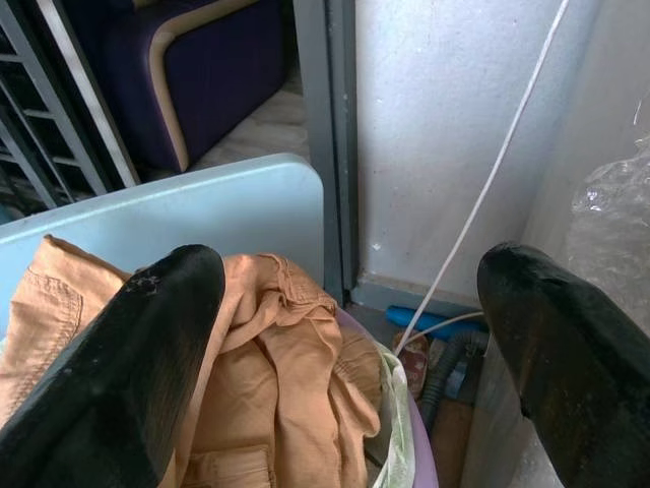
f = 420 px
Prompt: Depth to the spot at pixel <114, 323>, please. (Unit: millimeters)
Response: 64 millimeters

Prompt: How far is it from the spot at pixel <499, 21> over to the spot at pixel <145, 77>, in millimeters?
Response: 916 millimeters

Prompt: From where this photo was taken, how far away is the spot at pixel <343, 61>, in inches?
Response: 24.7 inches

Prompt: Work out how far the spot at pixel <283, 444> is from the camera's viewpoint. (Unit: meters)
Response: 0.213 meters

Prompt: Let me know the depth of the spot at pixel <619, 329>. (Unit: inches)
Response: 2.5 inches

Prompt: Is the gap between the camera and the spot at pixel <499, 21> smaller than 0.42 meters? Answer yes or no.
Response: no

